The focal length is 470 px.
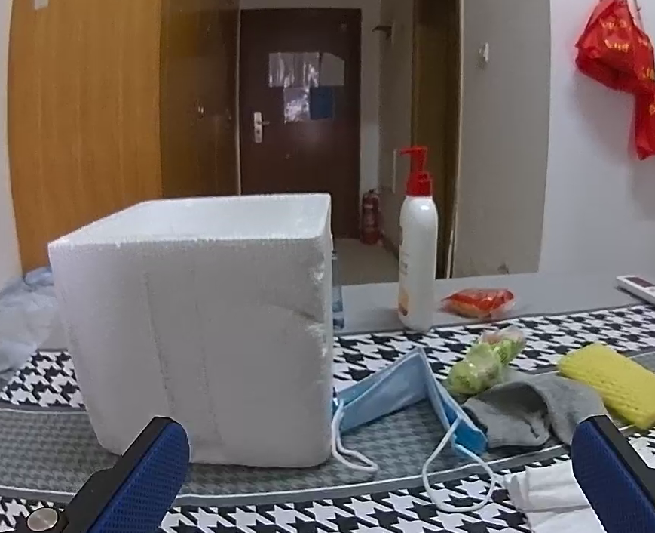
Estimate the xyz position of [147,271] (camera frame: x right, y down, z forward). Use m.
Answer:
(-0.106, 0.002, 0.257)

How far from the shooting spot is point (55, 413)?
35.5 cm

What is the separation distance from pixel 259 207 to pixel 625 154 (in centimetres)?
157.3

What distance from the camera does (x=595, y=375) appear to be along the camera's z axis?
355 millimetres

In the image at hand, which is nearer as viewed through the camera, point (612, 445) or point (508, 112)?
point (612, 445)

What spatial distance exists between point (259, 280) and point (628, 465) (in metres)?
0.211

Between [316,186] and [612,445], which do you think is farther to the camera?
[316,186]

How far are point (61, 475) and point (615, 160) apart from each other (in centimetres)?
176.3

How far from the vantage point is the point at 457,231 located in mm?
2282

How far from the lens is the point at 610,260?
4.993 ft

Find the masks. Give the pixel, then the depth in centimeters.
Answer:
[391,401], 35.2 centimeters

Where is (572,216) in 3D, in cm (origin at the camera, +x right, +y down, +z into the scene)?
(85.2, -18.3, 145.9)

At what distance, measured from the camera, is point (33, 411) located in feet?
1.161

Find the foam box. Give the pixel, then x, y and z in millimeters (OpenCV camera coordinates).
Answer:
(201, 325), at (-75, 34, 266)

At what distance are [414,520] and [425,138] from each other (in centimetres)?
283.8

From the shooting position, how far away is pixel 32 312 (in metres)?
1.189

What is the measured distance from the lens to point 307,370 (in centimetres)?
27.3

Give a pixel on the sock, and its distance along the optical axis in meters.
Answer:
(534,407), 0.325 meters

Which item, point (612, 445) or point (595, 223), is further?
point (595, 223)

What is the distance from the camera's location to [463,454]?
29.6 centimetres
